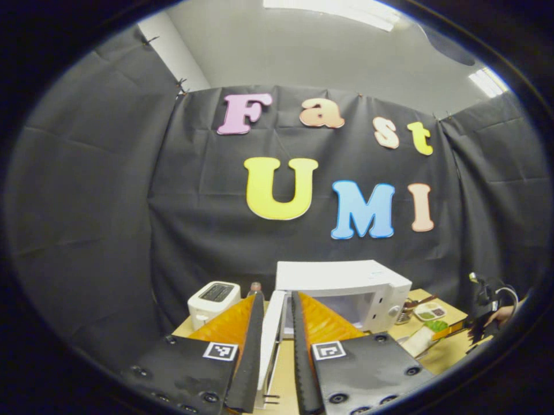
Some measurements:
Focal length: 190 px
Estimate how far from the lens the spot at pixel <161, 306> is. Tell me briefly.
About 78.7 centimetres.

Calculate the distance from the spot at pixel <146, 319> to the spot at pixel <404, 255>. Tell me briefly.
The distance is about 146.2 centimetres.

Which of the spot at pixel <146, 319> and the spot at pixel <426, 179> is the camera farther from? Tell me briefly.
I'd go with the spot at pixel <426, 179>.

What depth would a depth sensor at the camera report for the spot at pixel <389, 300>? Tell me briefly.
43.0 centimetres from the camera.

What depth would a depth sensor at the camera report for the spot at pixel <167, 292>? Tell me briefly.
It's 78.4 centimetres away.

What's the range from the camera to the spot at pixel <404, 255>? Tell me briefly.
81.0 centimetres from the camera.

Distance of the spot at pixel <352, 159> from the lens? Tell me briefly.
Roughly 88.9 centimetres.

